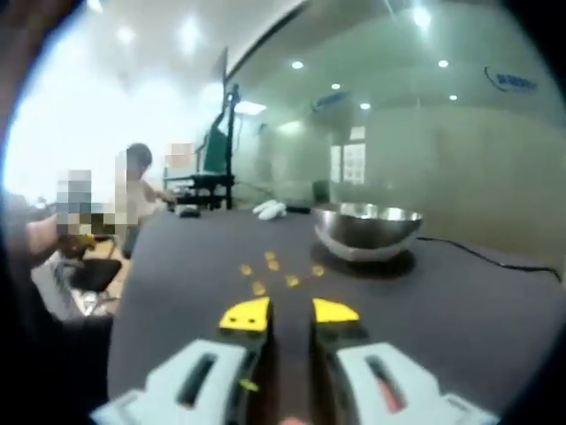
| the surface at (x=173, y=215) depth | 66.7 cm |
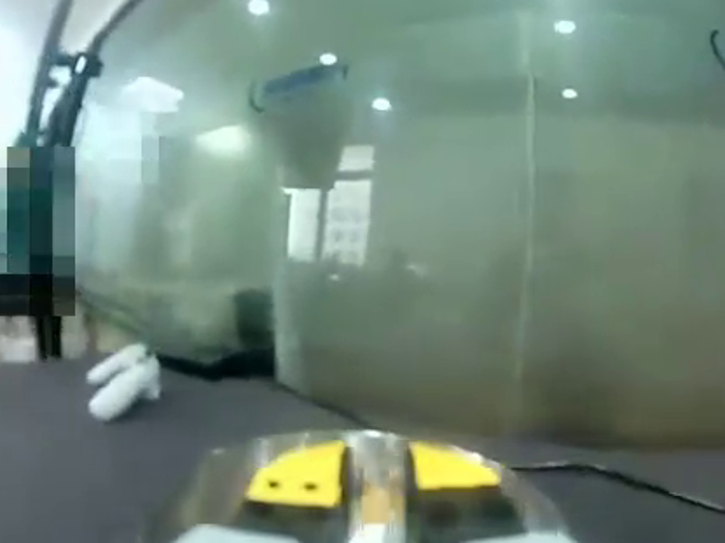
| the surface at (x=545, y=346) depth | 40.4 cm |
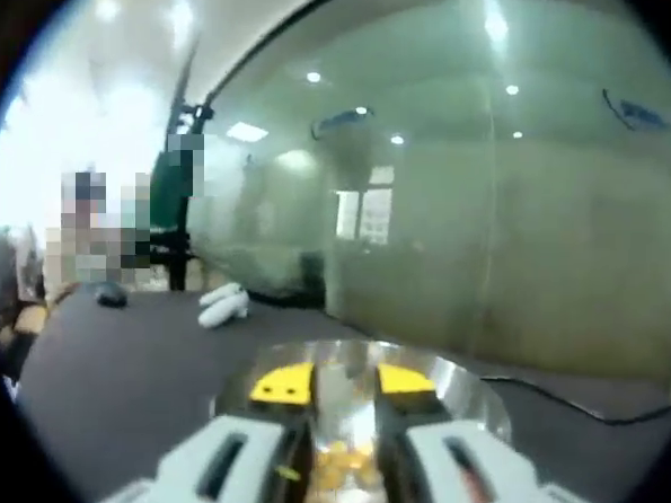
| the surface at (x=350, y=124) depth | 58.7 cm |
